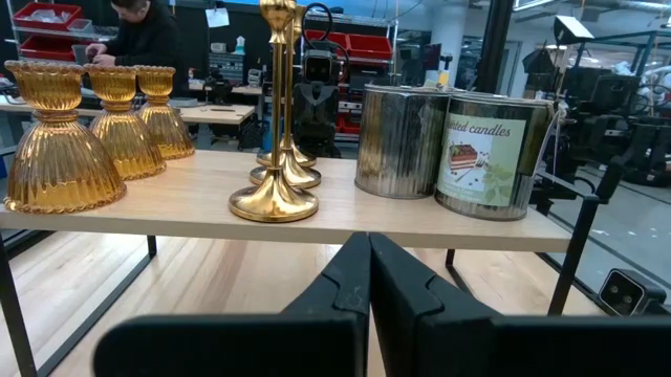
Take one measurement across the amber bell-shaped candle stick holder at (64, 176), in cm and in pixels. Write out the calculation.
Physical span: about 9.5 cm
Opposite edges: (64, 212), (65, 65)
Span in pixels = sqrt((65 - 64)^2 + (212 - 65)^2) = 147 px
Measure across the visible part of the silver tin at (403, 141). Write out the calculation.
Physical span: about 7.0 cm
Opposite edges: (360, 136), (440, 147)
Span in pixels = sqrt((440 - 360)^2 + (147 - 136)^2) = 81 px
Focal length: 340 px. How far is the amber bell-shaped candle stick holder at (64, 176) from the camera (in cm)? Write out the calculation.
Depth = focal length * physical span / span in pixels = 340 * 9.5 / 147 = 22.0 cm
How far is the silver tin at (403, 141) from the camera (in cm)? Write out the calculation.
Depth = focal length * physical span / span in pixels = 340 * 7.0 / 81 = 29.4 cm
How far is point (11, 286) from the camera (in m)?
0.233
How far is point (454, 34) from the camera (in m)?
4.040
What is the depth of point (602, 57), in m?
3.919
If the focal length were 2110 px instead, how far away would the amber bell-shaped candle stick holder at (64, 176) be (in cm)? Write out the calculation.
Depth = focal length * physical span / span in pixels = 2110 * 9.5 / 147 = 136.4 cm
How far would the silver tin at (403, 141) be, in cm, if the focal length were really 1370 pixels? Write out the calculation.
Depth = focal length * physical span / span in pixels = 1370 * 7.0 / 81 = 118.4 cm
